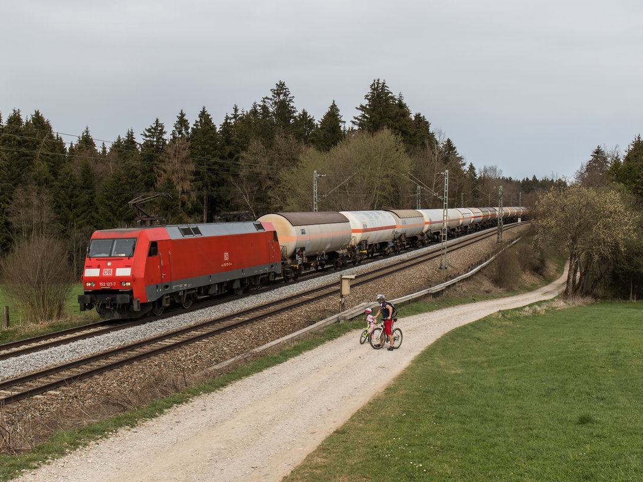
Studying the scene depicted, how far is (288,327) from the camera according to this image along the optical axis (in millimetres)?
19849

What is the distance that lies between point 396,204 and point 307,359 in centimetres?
6136

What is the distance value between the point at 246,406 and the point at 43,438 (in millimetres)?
3794

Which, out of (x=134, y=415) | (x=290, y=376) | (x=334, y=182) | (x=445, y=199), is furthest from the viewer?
(x=334, y=182)

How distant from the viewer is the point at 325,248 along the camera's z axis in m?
33.2

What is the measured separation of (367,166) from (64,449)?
5760cm

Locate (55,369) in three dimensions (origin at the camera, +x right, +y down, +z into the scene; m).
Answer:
(-6.82, 3.29, 13.68)

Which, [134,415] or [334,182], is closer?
[134,415]

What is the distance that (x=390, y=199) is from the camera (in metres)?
70.8

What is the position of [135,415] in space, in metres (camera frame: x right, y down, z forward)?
(-3.59, 3.36, 10.32)

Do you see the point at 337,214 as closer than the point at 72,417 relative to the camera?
No

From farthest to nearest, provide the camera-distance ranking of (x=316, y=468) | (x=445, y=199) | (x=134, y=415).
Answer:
(x=445, y=199) > (x=134, y=415) > (x=316, y=468)

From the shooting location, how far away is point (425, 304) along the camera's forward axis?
27.2 m

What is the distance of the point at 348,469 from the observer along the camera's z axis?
313 inches

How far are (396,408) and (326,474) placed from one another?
138 inches

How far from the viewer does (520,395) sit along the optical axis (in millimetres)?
12099

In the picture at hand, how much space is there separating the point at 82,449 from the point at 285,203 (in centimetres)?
6041

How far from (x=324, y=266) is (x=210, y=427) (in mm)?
26530

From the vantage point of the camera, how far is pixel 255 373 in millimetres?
13711

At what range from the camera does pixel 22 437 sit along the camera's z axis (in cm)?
887

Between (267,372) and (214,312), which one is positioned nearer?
(267,372)

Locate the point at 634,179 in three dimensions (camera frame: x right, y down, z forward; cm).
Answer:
(3392, -664, 5858)

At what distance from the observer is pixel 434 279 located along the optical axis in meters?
33.2
